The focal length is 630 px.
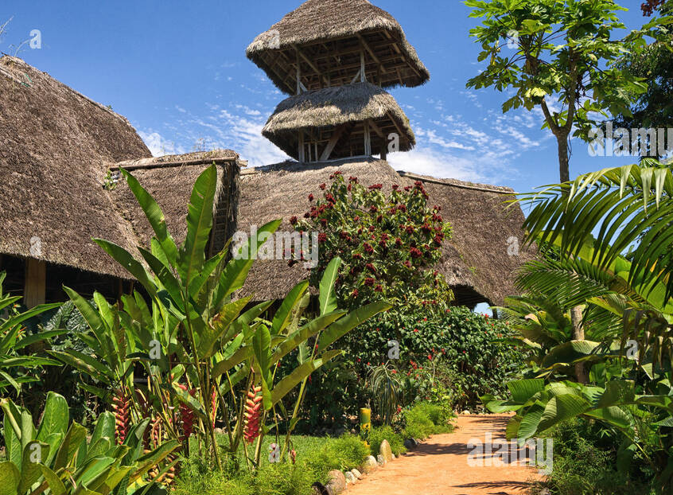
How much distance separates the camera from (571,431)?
6.83 m

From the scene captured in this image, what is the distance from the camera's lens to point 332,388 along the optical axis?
8858 millimetres

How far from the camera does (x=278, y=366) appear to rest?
31.0 feet

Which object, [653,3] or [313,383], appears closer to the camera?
[313,383]

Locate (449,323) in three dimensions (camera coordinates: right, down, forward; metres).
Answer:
(2.04, 1.39, 11.72)

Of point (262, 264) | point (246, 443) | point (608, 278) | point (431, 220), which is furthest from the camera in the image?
point (262, 264)

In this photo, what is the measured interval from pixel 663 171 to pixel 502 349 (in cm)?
970

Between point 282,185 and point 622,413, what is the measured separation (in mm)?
12649

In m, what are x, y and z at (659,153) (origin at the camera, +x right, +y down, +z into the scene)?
(5.16, -1.48, 10.89)

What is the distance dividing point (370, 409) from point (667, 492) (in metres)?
5.16

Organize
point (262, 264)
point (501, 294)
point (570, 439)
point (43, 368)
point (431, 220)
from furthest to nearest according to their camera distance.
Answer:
point (501, 294) → point (262, 264) → point (431, 220) → point (43, 368) → point (570, 439)

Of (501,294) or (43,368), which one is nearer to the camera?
(43,368)

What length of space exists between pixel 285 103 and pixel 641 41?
11723mm

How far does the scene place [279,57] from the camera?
17951mm

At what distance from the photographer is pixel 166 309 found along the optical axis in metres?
4.66

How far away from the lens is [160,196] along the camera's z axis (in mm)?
12267

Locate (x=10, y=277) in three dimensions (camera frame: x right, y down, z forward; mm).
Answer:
(-6012, 541, 11181)

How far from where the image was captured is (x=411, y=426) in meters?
8.75

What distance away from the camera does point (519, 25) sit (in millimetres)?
7811

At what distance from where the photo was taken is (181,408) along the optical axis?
492 centimetres

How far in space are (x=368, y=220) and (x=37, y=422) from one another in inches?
218

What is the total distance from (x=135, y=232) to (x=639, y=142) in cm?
1012

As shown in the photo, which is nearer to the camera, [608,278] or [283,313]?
[608,278]
